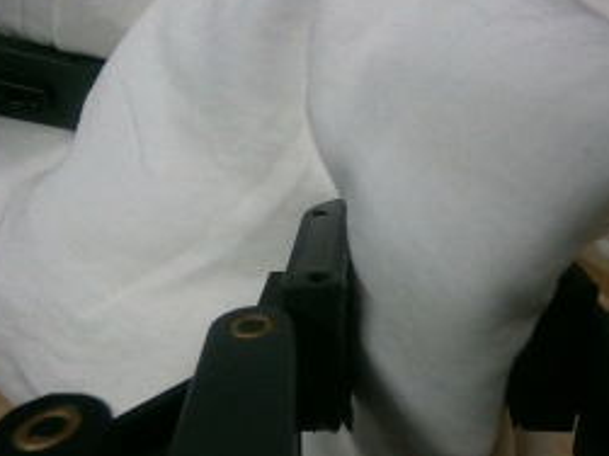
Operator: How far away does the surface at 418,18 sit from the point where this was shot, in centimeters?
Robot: 7.3 cm
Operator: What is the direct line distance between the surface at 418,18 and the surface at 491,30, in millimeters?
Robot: 12 mm
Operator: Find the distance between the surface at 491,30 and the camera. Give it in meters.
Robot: 0.065 m
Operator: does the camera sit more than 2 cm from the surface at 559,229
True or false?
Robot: True
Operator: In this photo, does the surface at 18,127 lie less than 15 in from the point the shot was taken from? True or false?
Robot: True
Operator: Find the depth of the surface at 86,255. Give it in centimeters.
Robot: 11.6 cm
